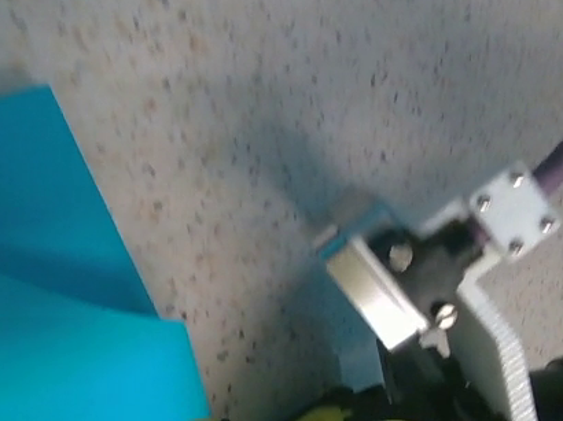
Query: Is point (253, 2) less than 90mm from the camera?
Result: no
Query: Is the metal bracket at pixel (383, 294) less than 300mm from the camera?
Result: yes
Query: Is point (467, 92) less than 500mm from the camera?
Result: yes
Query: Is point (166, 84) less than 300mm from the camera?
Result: yes
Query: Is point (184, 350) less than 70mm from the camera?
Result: no
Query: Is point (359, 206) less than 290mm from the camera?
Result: yes
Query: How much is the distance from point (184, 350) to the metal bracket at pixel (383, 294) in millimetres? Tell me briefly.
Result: Straight line: 65mm.
